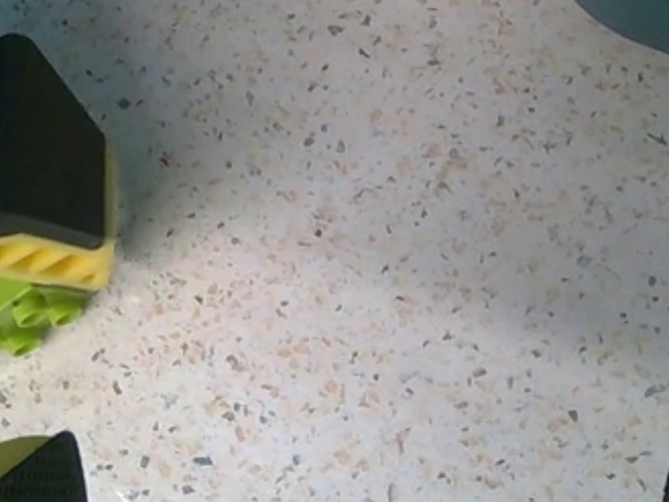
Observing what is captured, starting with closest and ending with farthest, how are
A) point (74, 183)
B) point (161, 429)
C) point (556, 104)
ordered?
point (74, 183), point (556, 104), point (161, 429)

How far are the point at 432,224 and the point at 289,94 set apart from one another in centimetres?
5.8

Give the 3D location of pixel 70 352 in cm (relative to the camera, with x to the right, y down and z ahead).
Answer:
(-7.9, 3.0, 24.5)

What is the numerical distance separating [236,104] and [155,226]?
0.044 meters

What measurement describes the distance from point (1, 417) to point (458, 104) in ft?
0.546

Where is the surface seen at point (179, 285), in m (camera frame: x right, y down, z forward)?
(-0.045, 0.010, 0.239)

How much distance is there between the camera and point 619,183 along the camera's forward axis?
20.9 cm

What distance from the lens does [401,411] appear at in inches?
8.60

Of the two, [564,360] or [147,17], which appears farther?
[147,17]

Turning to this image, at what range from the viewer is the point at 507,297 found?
214 mm

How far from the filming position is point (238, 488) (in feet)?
0.749

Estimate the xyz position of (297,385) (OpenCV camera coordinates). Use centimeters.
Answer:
(-1.0, 3.7, 22.7)

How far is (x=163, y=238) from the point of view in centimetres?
24.1

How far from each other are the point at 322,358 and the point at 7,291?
0.283ft

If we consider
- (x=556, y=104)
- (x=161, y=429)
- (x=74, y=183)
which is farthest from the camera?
(x=161, y=429)

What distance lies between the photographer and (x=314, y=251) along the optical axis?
0.751 ft

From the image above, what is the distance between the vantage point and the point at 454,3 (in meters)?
0.225

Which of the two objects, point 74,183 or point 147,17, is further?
point 147,17

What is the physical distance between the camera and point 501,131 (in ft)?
0.716

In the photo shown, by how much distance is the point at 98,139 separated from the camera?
0.212 metres

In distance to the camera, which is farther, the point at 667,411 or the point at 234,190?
the point at 234,190

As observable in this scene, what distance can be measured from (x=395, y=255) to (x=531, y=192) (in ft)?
0.135

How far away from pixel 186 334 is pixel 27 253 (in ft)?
0.205
